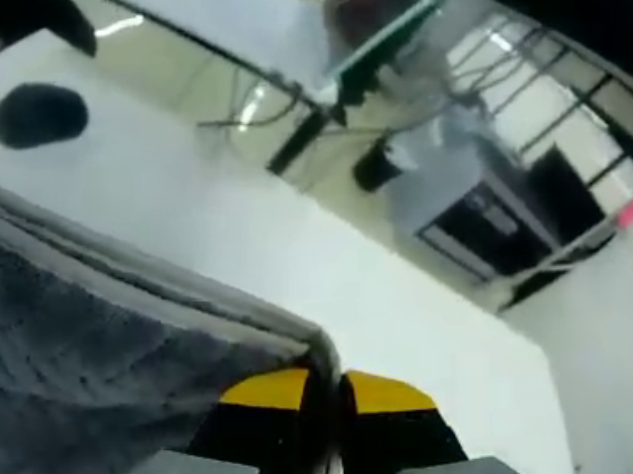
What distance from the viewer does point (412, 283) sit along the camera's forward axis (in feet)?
1.649

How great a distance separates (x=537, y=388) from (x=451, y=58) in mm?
4837

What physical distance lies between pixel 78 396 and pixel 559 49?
16.461 ft

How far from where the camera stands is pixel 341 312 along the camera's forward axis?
0.376 metres

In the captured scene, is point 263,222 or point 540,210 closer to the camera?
point 263,222

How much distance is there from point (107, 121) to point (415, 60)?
4.429m

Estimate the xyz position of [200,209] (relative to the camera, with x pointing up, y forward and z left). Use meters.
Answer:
(0.025, 0.328, 0.110)

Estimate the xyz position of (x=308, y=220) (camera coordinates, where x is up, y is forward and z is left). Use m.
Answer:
(0.019, 0.427, 0.009)

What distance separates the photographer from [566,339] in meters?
1.941

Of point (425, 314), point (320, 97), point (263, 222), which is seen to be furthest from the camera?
point (425, 314)

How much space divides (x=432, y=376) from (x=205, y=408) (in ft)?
1.220

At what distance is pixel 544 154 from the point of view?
3.000 m

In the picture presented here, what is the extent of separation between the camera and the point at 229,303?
117 millimetres

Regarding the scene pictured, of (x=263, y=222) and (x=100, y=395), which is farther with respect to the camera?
(x=263, y=222)

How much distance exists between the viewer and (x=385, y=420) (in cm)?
7.9

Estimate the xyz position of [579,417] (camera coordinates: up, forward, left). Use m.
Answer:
(-1.216, 1.640, -1.678)

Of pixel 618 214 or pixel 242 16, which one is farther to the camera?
pixel 618 214

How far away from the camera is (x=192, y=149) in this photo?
362 millimetres

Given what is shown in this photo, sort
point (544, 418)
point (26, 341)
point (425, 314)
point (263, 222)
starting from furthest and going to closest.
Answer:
point (544, 418) → point (425, 314) → point (263, 222) → point (26, 341)

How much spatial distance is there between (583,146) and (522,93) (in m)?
1.169

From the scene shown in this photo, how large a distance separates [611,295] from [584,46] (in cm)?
305.0

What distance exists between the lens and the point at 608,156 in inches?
100.54

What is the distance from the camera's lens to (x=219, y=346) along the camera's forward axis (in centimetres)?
11.2
